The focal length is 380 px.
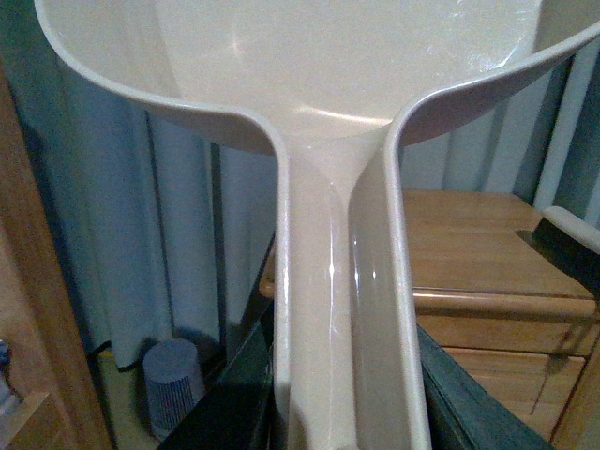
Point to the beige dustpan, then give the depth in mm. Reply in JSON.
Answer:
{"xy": [309, 76], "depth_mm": 173}

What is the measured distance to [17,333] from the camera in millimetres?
407

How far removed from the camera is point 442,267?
532 mm

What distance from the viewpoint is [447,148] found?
0.833 m

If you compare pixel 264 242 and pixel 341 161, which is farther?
pixel 264 242

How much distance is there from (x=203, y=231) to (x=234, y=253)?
84mm

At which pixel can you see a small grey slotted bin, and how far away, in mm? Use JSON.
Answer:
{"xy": [173, 384], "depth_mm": 768}

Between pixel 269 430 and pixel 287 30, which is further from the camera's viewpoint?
pixel 287 30

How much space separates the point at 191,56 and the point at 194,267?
706mm

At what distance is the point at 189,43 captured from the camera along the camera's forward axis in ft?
0.599

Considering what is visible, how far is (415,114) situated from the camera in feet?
0.294

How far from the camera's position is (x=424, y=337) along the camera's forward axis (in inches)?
3.34

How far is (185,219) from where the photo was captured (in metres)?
0.798

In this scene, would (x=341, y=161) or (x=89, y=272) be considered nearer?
(x=341, y=161)

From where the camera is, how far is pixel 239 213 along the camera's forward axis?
78.9 cm

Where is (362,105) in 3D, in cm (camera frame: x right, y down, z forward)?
(2.8, -5.5, 16.6)

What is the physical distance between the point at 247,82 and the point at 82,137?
67.9cm

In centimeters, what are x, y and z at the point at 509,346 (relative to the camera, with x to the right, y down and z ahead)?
(29.0, 16.0, 51.2)

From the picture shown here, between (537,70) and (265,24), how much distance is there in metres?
0.132
